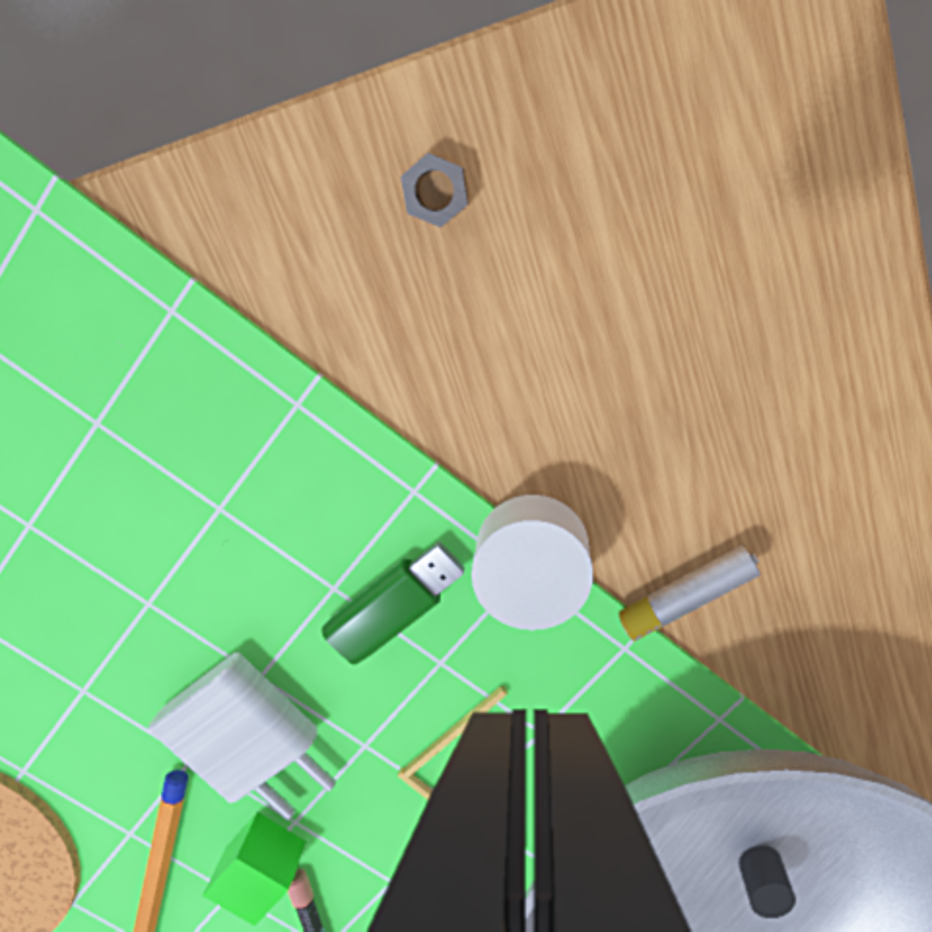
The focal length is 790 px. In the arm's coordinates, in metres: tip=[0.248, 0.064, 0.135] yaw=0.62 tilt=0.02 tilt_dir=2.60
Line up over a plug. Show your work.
Plug: pixel (391, 604)
Going straight down, the gripper lands at: (534, 435)
Offset right in the image ≈ -0.043 m
Offset up in the image ≈ -0.050 m
Image right, in the arm's axes = (cos(yaw), sin(yaw)) = (cos(0.62), sin(0.62)) = (0.814, 0.581)
Image up, in the arm's axes = (-sin(yaw), cos(yaw)) = (-0.581, 0.814)
Move = offset right · image right + offset up · image up = -0.043 · (0.814, 0.581) + (-0.050) · (-0.581, 0.814) = (-0.006, -0.066) m
Goal = tip + move = (0.248, 0.064) + (-0.006, -0.066) = (0.242, -0.002) m
Length of the move = √((-0.006)² + (-0.066)²) = 0.066 m
Lined up to begin with (within 0.02 m)? 0.066 ≥ 0.02, so no
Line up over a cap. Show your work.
Cap: pixel (532, 564)
Going straight down, the gripper lands at: (534, 435)
Offset right in the image ≈ 0.000 m
Offset up in the image ≈ -0.031 m
Image right, in the arm's axes = (cos(yaw), sin(yaw)) = (cos(0.62), sin(0.62)) = (0.814, 0.581)
Image up, in the arm's axes = (-sin(yaw), cos(yaw)) = (-0.581, 0.814)
Move = offset right · image right + offset up · image up = 0.000 · (0.814, 0.581) + (-0.031) · (-0.581, 0.814) = (0.018, -0.025) m
Goal = tip + move = (0.248, 0.064) + (0.018, -0.025) = (0.266, 0.039) m
Length of the move = √(0.018² + (-0.025)²) = 0.031 m
Lined up to begin with (within 0.02 m)? 0.031 ≥ 0.02, so no
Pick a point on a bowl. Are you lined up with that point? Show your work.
Bowl: pixel (820, 845)
Going straight down, the gripper lands at: (534, 435)
Offset right in the image ≈ 0.100 m
Offset up in the image ≈ -0.146 m
Image right, in the arm's axes = (cos(yaw), sin(yaw)) = (cos(0.62), sin(0.62)) = (0.814, 0.581)
Image up, in the arm's axes = (-sin(yaw), cos(yaw)) = (-0.581, 0.814)
Move = offset right · image right + offset up · image up = 0.100 · (0.814, 0.581) + (-0.146) · (-0.581, 0.814) = (0.166, -0.061) m
Goal = tip + move = (0.248, 0.064) + (0.166, -0.061) = (0.414, 0.003) m
Length of the move = √(0.166² + (-0.061)²) = 0.177 m
Lined up (within 0.02 m)? 0.177 ≥ 0.02, so no
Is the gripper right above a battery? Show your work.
Battery: pixel (690, 593)
Going straight down, the gripper lands at: (534, 435)
Offset right in the image ≈ 0.048 m
Offset up in the image ≈ -0.045 m
Image right, in the arm's axes = (cos(yaw), sin(yaw)) = (cos(0.62), sin(0.62)) = (0.814, 0.581)
Image up, in the arm's axes = (-sin(yaw), cos(yaw)) = (-0.581, 0.814)
Move = offset right · image right + offset up · image up = 0.048 · (0.814, 0.581) + (-0.045) · (-0.581, 0.814) = (0.065, -0.009) m
Goal = tip + move = (0.248, 0.064) + (0.065, -0.009) = (0.313, 0.055) m
Length of the move = √(0.065² + (-0.009)²) = 0.066 m
Lined up (within 0.02 m)? 0.066 ≥ 0.02, so no
